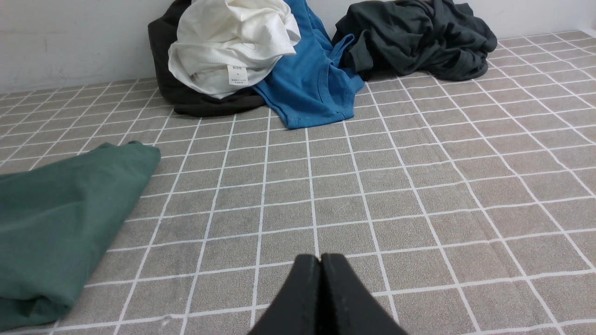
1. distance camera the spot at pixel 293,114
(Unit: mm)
563 millimeters
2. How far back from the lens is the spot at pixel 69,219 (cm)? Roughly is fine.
35 centimeters
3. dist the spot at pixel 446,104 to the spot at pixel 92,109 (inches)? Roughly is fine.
21 inches
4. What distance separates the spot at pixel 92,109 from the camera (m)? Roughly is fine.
0.67 meters
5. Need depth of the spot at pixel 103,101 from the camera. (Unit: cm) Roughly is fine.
70 centimeters
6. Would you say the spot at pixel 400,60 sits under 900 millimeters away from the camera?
Yes
